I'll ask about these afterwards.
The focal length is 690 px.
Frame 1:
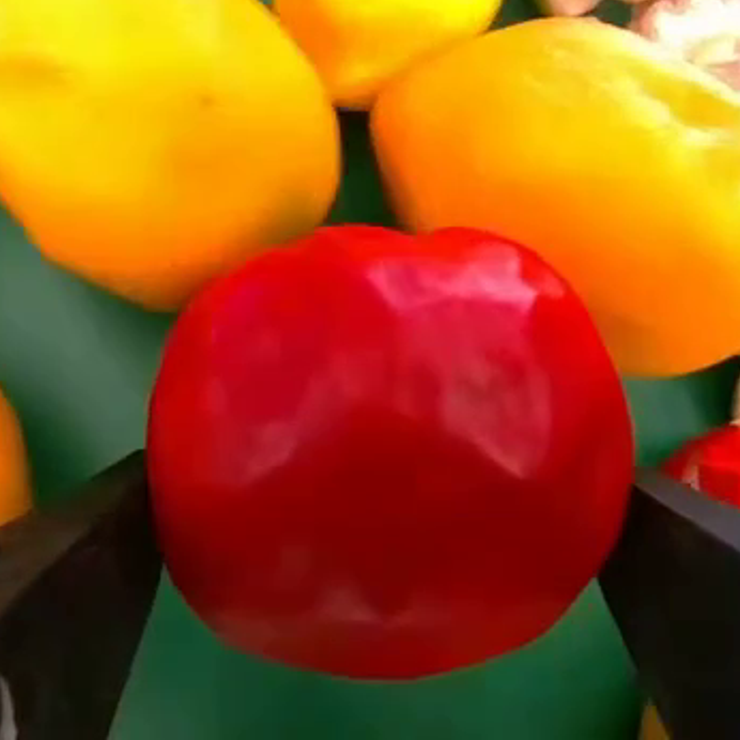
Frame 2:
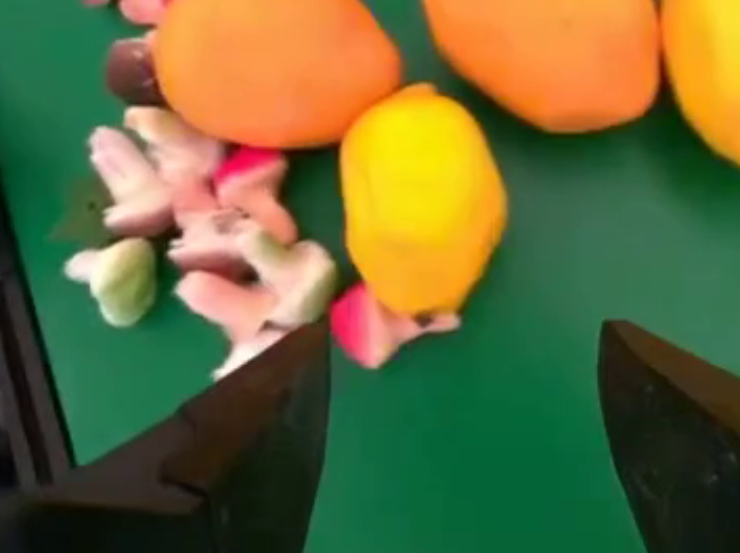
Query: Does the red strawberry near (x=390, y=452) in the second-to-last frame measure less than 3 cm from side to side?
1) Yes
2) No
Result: 2
